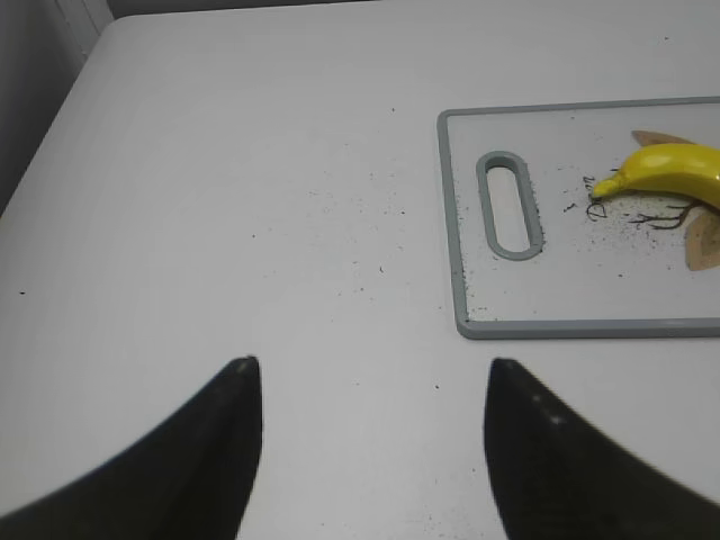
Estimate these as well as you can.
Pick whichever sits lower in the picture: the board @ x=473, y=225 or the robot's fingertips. the robot's fingertips
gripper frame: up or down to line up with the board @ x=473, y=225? down
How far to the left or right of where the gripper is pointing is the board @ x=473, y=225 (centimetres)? right 7.9 cm
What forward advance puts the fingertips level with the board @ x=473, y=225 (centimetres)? 29.7 cm
